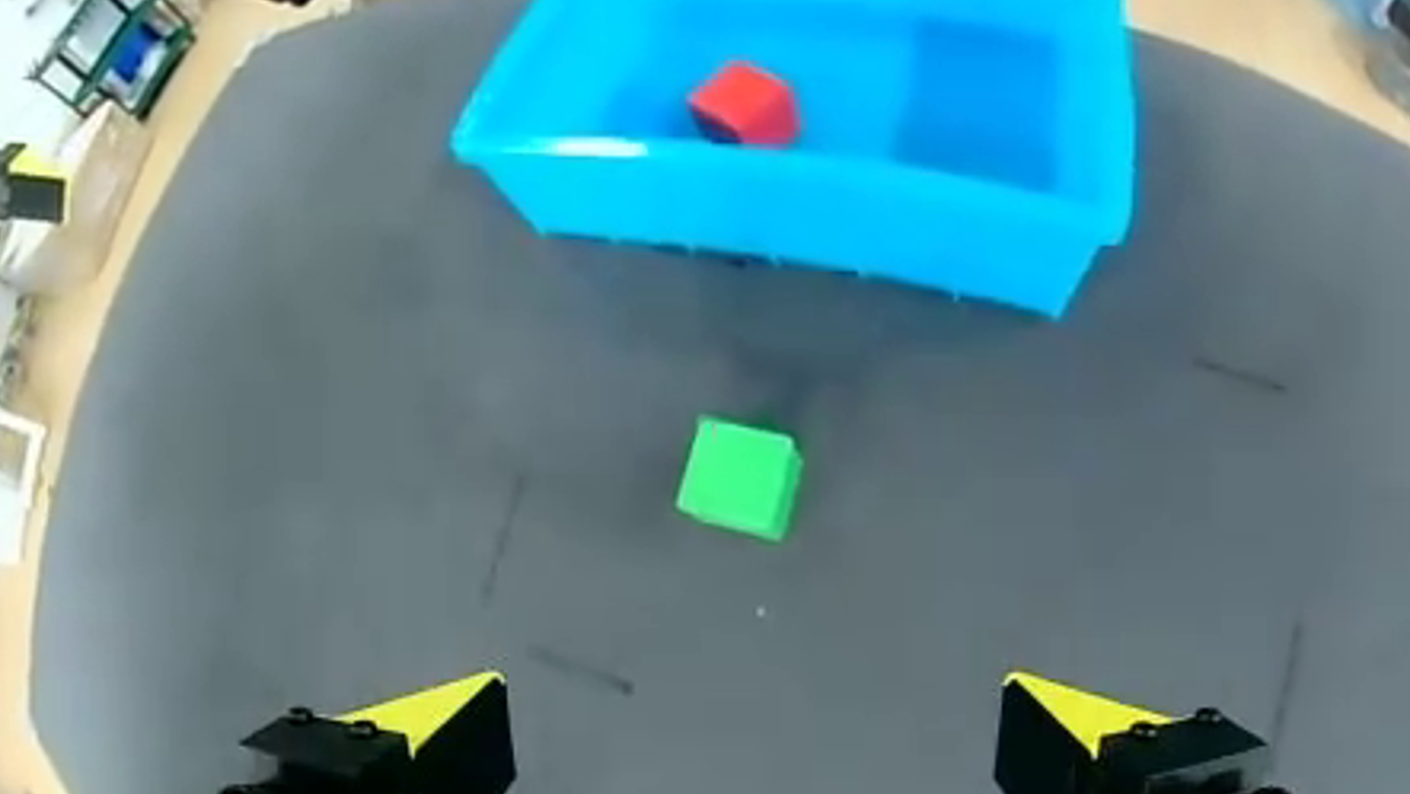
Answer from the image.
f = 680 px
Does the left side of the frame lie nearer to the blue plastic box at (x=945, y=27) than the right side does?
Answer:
no
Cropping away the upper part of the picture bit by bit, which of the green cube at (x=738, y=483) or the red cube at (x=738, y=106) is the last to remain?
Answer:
the green cube
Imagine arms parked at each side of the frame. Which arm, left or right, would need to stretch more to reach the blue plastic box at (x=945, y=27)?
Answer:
left
